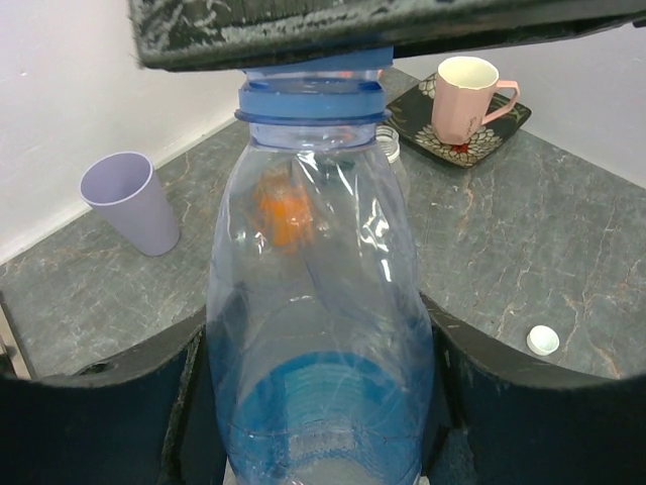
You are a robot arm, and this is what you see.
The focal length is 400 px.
### Starting at the white cap at (541,338) in the picture, which direction, left or right, leads horizontally to the translucent blue bottle at (319,325)?
a) right b) left
b

### If a horizontal line swept down the image from its top edge, which would it touch first, the white cap at (541,338) or the pink mug?
a) the white cap b) the pink mug
b

### To place a cup beside the pink mug on the side away from the translucent blue bottle at (319,325), should it go right or left of the pink mug in the image?
a) left b) right
b

### If the photo is revealed on screen with a downward wipe, which of the white cap at (541,338) or the pink mug shows up first?
a) the pink mug b) the white cap
a

